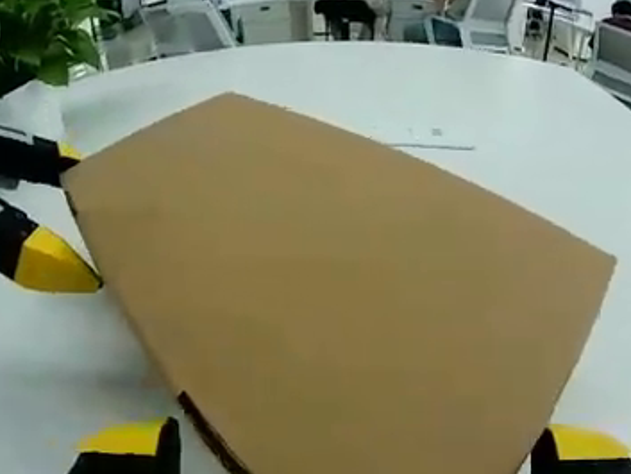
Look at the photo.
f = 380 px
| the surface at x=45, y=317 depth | 24.1 cm |
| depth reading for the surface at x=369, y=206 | 15.1 cm |
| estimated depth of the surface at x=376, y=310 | 11.1 cm |
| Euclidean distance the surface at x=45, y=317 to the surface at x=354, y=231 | 26.2 cm |
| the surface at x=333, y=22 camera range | 235.4 cm |
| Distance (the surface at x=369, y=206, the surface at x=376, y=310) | 5.3 cm |
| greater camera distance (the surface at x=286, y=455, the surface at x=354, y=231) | the surface at x=354, y=231 |
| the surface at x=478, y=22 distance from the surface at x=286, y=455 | 264.1 cm |
